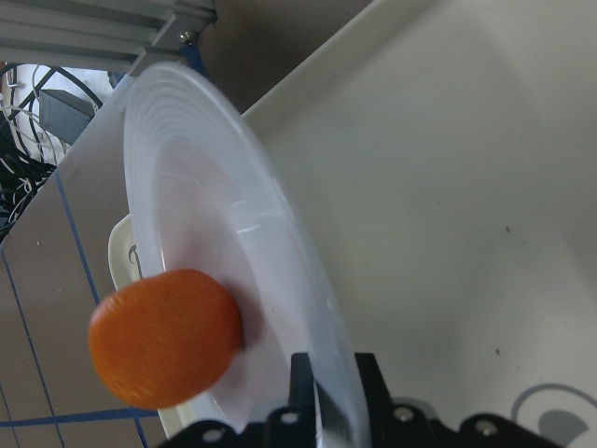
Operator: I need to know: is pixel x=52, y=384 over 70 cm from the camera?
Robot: no
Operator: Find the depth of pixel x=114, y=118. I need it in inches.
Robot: I'd say 13.0 in.
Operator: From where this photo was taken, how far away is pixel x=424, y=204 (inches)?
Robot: Close to 6.9 in.
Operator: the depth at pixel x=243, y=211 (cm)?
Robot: Roughly 19.6 cm from the viewpoint.
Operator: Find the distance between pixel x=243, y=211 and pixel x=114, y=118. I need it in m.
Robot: That's roughly 0.192 m.
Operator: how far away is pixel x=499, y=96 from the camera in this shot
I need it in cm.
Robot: Estimated at 15.1 cm.
